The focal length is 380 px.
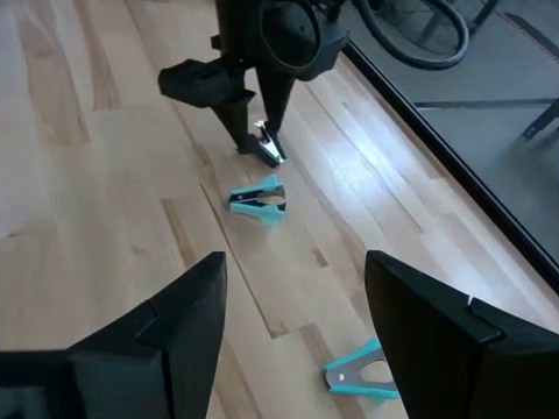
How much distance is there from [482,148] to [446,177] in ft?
7.342

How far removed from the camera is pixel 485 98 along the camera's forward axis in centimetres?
293.3

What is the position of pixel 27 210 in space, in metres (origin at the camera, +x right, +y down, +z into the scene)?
(-0.205, 0.001, 0.302)

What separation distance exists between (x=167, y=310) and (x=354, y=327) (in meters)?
0.294

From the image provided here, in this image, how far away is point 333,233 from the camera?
400 mm

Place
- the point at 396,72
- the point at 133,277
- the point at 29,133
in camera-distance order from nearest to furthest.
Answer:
the point at 133,277
the point at 29,133
the point at 396,72

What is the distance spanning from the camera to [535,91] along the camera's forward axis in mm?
3347

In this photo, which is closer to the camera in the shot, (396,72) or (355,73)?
(355,73)

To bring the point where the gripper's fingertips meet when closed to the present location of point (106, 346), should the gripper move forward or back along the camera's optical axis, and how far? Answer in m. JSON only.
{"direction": "back", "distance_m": 0.052}

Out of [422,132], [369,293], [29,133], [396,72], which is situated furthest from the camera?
[396,72]

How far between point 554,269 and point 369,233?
0.241 meters

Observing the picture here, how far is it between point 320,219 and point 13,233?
276 mm

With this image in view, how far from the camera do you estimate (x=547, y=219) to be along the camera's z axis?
219.9cm

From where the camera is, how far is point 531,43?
158.72 inches

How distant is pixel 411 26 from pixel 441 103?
44.95 inches

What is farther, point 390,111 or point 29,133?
point 390,111

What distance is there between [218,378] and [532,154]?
9.824 feet

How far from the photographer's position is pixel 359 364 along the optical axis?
297 mm

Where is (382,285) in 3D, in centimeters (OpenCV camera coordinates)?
(2.5, 1.9, 9.5)

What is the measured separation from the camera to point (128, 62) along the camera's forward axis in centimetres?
46.1

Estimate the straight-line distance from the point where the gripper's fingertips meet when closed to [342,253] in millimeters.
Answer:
284

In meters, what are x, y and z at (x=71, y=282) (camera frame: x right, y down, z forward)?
(-0.156, 0.055, 0.280)

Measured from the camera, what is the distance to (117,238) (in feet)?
1.031

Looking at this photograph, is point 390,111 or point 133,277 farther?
point 390,111

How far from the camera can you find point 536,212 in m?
2.205

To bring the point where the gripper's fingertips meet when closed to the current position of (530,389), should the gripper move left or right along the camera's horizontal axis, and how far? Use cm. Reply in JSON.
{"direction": "right", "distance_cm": 2.5}

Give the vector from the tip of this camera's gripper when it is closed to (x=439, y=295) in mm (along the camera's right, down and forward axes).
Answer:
(25, -1, -32)
